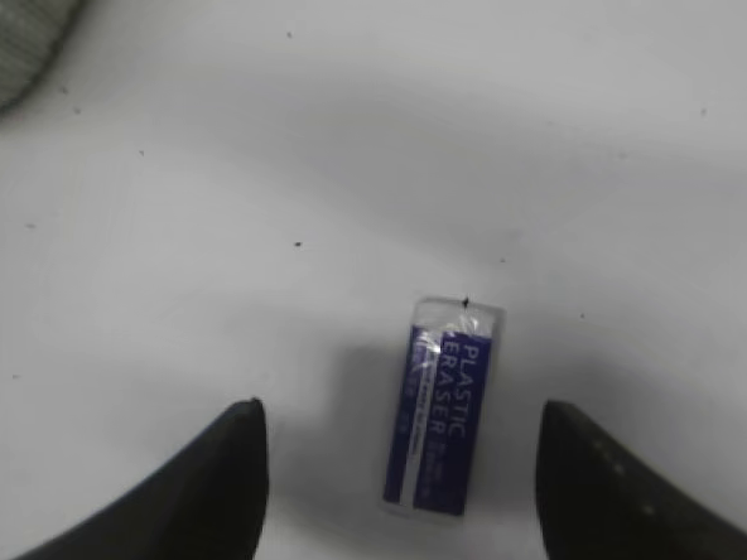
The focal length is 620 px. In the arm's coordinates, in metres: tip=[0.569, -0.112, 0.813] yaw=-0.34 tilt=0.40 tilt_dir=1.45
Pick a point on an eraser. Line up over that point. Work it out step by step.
Eraser: at (452, 331)
Where the gripper would land: (410, 428)
Offset right in the picture: about 0.010 m
Offset up in the picture: about 0.023 m
Picture right, in the arm's axes = (cos(yaw), sin(yaw)) = (cos(-0.34), sin(-0.34)) = (0.943, -0.333)
Picture up, in the arm's axes = (-sin(yaw), cos(yaw)) = (0.333, 0.943)
Move = offset right * picture right + offset up * picture up = 0.010 * (0.943, -0.333) + 0.023 * (0.333, 0.943) = (0.017, 0.018) m
New position = tip + move = (0.569, -0.112) + (0.017, 0.018) = (0.586, -0.094) m
Distance to move = sqrt(0.017^2 + 0.018^2) = 0.025 m
Lined up already (within 0.02 m)? 0.025 >= 0.02, so no
